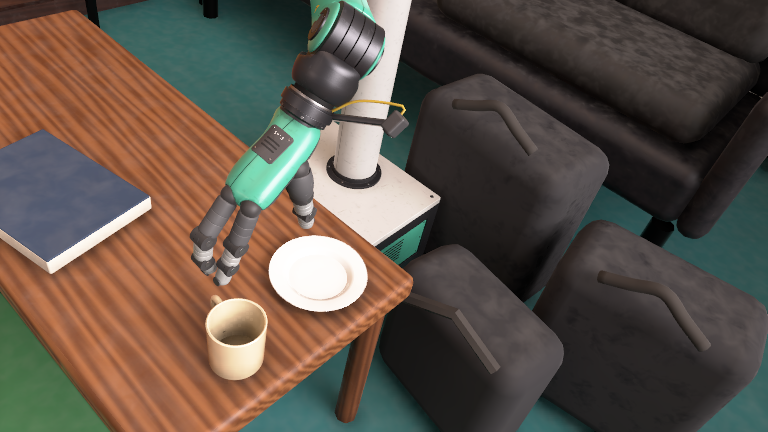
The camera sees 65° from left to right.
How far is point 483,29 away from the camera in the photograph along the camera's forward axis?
6.276 feet

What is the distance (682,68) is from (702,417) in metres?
0.96

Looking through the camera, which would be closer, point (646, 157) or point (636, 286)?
point (636, 286)

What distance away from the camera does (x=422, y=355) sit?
1.42 m

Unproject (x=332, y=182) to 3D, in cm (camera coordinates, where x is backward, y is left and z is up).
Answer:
(-167.1, 14.1, 9.2)

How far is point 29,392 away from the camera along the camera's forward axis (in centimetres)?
138.9

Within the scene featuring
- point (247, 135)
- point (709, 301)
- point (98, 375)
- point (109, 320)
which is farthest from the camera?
point (247, 135)

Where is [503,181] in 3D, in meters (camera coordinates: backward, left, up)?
(-1.533, -0.301, 0.087)

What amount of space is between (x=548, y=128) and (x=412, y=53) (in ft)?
2.21

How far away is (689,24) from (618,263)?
98.8 cm

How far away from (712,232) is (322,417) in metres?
1.67

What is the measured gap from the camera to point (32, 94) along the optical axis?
4.454 ft

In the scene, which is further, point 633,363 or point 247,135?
point 247,135

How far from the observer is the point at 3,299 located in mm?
1550

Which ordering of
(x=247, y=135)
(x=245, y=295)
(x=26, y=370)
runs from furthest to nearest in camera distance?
1. (x=247, y=135)
2. (x=26, y=370)
3. (x=245, y=295)

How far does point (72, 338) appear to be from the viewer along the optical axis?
946 millimetres

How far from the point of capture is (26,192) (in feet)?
3.61

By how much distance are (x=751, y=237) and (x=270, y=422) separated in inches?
75.86

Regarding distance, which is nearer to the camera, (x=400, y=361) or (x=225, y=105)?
(x=400, y=361)

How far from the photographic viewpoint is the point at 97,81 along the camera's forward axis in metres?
1.43

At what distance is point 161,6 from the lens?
110.81 inches

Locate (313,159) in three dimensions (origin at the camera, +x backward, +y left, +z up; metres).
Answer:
(-1.728, 0.200, 0.161)

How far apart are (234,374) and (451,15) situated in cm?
144.7
